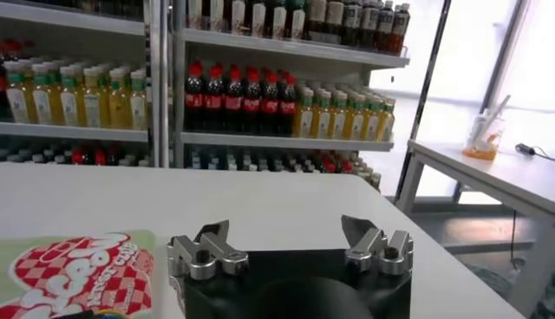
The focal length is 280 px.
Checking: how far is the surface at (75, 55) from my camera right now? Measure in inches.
47
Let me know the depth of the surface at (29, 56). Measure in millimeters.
1048
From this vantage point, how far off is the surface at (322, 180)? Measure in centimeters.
60
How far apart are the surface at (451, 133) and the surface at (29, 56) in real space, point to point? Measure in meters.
2.40
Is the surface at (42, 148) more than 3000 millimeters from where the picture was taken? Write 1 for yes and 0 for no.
0
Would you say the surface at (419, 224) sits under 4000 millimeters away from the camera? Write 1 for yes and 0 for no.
1
